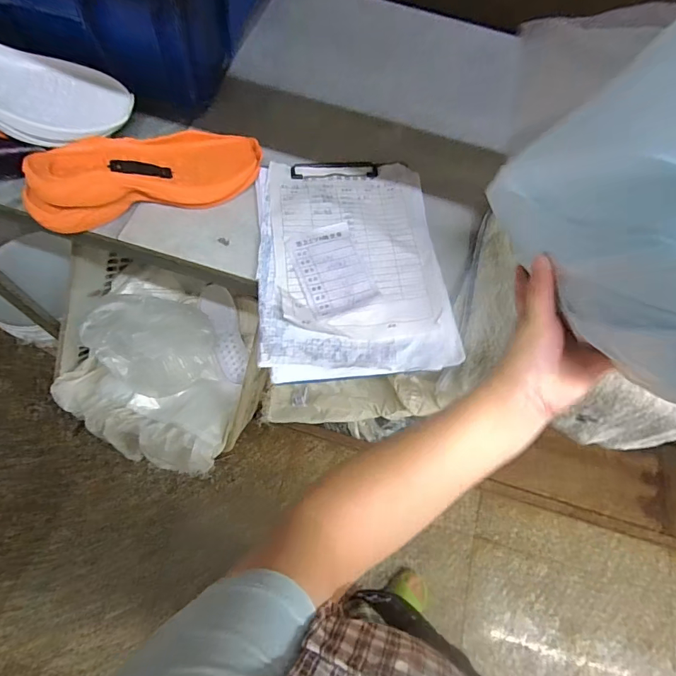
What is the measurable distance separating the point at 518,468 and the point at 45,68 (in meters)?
1.51

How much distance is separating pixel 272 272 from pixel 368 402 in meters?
0.88

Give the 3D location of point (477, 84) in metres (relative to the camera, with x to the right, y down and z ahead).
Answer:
(0.201, -0.365, 0.612)

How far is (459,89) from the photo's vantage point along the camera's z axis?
0.62 metres

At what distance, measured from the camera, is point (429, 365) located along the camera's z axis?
0.46 meters

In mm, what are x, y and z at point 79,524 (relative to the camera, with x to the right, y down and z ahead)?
(-824, 596, 1357)

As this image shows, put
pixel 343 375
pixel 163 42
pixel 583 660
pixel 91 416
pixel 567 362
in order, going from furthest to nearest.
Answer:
1. pixel 583 660
2. pixel 91 416
3. pixel 163 42
4. pixel 343 375
5. pixel 567 362

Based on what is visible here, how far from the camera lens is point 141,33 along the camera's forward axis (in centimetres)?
51.7

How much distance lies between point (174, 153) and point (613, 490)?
1658mm

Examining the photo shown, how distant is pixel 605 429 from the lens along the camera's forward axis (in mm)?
581

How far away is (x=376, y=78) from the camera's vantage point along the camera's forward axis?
658mm

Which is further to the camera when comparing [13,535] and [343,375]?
[13,535]

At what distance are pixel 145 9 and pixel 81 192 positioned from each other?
231mm

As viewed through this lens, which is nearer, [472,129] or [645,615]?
[472,129]

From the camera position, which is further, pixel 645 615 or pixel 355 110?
pixel 645 615

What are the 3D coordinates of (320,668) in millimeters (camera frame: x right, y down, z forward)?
(-9, 160, 206)

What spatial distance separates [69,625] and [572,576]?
1512 millimetres

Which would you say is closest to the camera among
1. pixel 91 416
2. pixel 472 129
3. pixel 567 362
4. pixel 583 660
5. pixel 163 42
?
pixel 567 362

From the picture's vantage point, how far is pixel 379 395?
1.32 meters

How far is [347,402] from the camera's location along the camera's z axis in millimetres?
1324

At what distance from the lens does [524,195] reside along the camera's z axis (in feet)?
1.04

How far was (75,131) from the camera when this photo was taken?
53.0 cm

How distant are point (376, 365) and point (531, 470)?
1.20m
